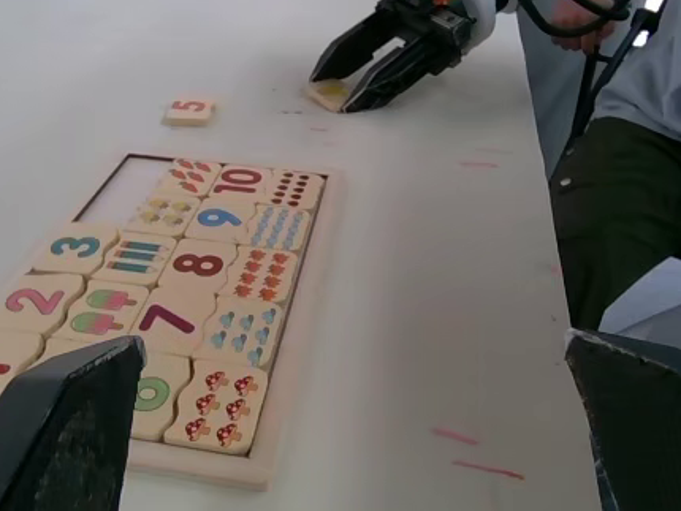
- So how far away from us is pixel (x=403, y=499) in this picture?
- around 19 cm
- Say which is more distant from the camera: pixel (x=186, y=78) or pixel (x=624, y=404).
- pixel (x=186, y=78)
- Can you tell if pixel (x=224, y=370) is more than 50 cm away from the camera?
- no
